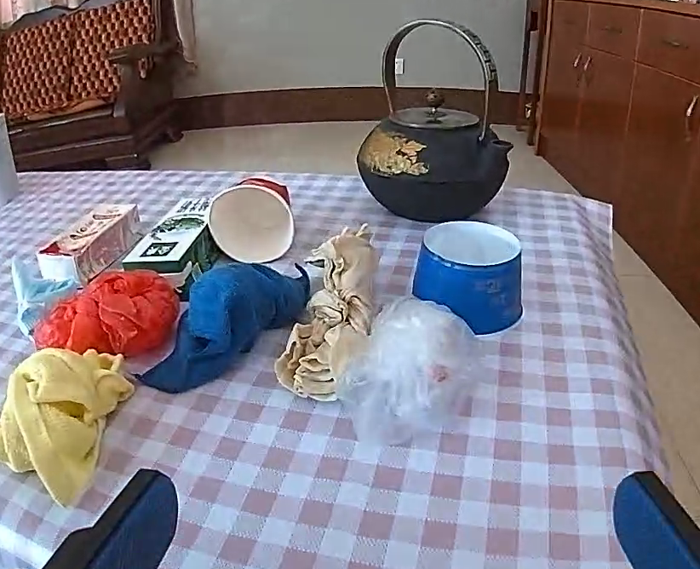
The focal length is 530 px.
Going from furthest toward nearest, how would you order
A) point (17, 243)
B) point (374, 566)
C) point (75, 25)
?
point (75, 25) > point (17, 243) > point (374, 566)

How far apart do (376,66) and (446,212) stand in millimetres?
2329

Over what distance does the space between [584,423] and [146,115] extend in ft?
7.771

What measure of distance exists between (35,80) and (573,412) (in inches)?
118.56

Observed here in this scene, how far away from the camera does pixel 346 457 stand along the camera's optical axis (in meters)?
0.258

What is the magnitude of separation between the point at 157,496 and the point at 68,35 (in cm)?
296.0

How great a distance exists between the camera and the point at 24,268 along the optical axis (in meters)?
0.382

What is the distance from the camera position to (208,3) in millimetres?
2380

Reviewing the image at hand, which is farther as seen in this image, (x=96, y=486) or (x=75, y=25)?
(x=75, y=25)

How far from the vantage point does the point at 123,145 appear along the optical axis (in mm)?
2023

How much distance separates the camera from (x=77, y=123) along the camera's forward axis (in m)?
1.961

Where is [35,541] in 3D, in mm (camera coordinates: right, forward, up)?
(-166, 210, -127)

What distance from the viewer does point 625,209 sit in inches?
56.96

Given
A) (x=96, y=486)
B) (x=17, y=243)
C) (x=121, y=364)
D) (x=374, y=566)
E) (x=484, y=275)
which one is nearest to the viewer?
(x=374, y=566)

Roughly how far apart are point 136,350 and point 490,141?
332mm

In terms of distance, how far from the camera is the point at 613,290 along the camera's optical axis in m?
0.414

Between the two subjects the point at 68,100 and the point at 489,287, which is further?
the point at 68,100

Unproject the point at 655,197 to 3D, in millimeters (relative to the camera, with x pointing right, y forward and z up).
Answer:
(840, 1265, 258)

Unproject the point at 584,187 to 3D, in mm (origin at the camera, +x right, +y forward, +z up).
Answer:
(846, 1751, 365)

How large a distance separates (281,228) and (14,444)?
0.897 ft

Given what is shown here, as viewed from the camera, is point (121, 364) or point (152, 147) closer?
point (121, 364)

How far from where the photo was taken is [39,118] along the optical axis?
6.568ft

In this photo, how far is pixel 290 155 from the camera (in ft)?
7.217
